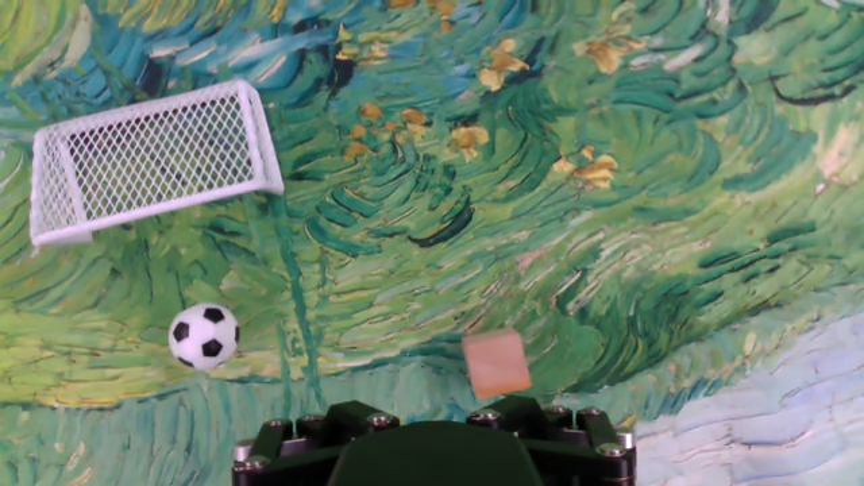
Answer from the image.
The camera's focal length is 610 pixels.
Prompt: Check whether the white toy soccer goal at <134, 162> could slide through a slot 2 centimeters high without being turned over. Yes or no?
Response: No.

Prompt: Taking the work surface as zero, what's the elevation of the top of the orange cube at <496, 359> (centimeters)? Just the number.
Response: 2.9

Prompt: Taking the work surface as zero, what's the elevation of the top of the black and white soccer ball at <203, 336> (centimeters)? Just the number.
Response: 3.4

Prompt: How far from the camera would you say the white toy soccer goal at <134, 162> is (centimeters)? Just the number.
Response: 34.3

